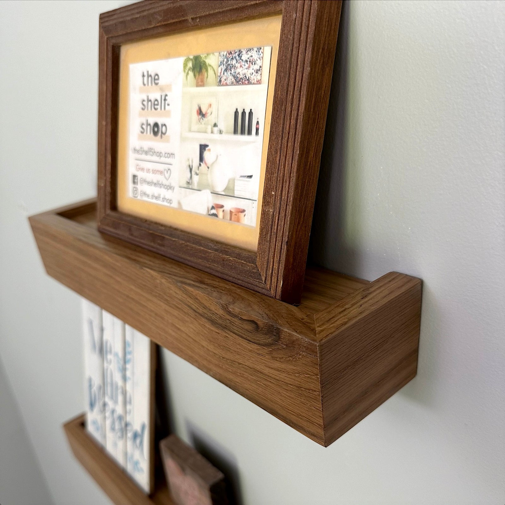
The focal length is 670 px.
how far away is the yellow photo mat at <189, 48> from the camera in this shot Approximately 42.5 centimeters
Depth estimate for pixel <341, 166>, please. Approximately 40.6 centimeters
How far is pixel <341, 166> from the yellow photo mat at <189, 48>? Approximately 12.3 centimeters
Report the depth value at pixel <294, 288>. Approximately 38.4 centimeters
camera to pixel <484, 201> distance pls Approximately 35.5 centimeters
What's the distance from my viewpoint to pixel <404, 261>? Approximately 39.3 centimeters
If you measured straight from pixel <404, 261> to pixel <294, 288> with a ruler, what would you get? Approximately 6.7 centimeters
